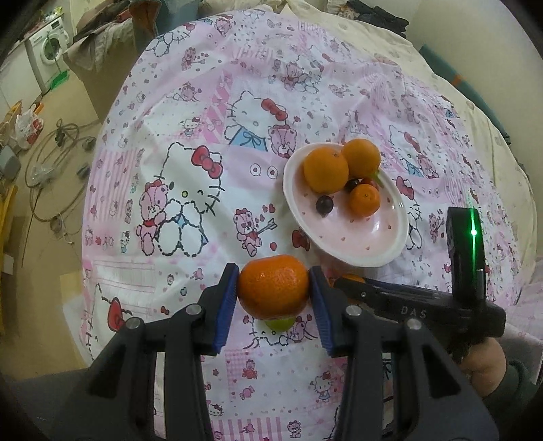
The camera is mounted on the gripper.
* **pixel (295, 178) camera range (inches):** 10.5
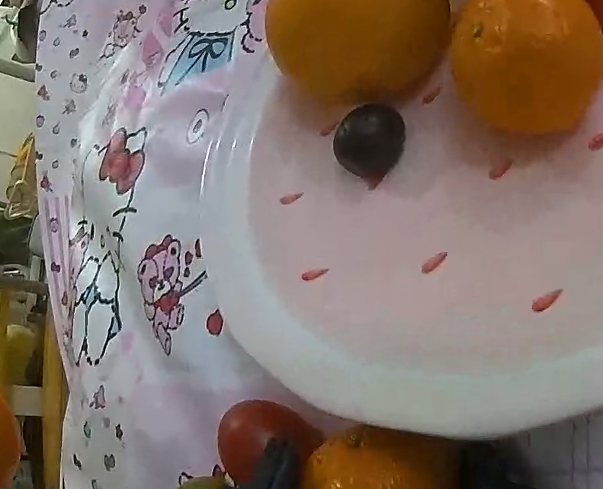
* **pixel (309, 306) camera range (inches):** 5.4
